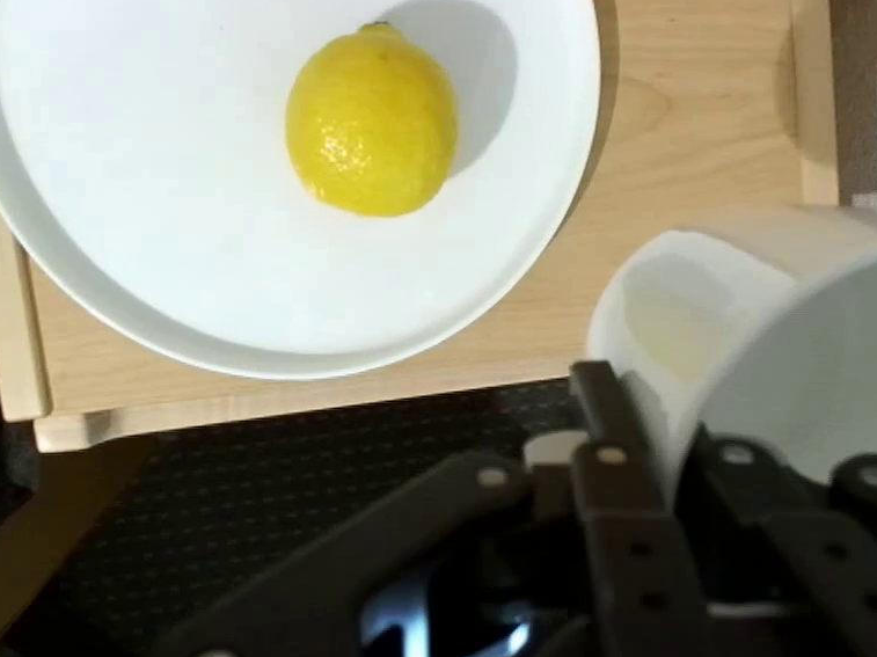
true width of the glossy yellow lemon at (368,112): 2.5 inches.
